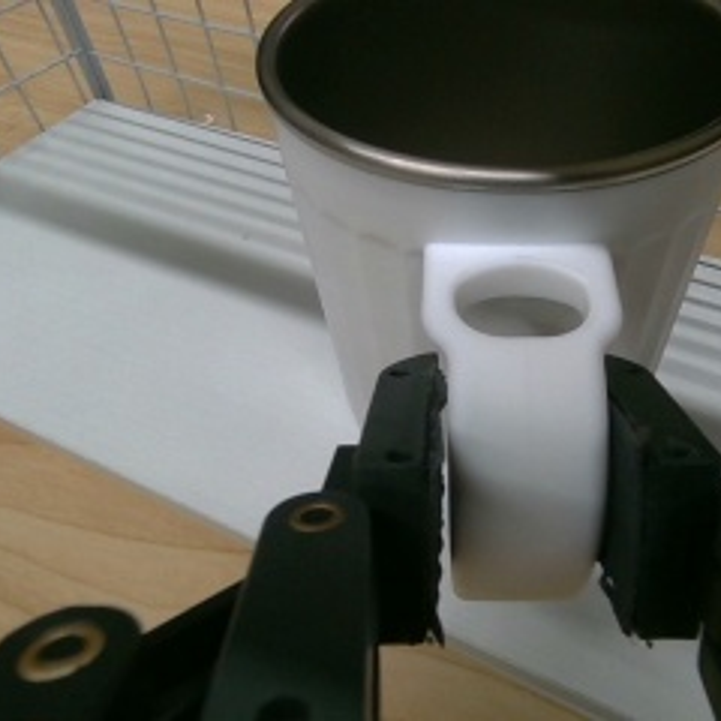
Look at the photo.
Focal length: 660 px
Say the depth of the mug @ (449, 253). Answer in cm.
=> Roughly 8 centimeters
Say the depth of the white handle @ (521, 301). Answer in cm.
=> Roughly 9 centimeters
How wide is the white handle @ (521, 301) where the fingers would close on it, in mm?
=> Roughly 17 millimeters
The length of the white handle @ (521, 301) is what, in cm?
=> Roughly 4 centimeters
